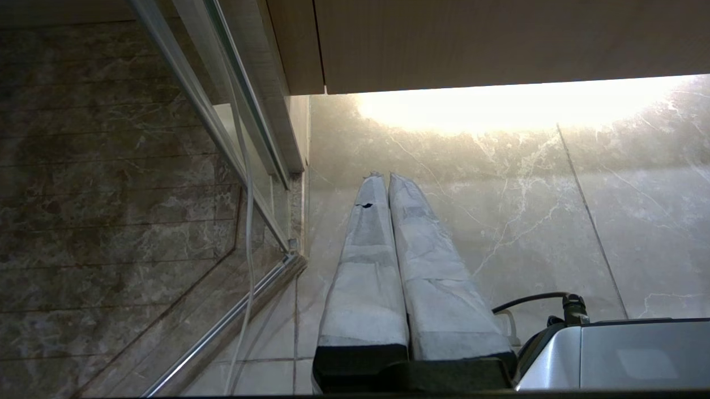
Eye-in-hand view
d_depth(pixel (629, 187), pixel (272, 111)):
8.3 in
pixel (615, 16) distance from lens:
19.5 in
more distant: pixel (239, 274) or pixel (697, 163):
pixel (697, 163)
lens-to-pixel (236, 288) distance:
22.6 in
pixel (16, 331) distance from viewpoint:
21.2 in
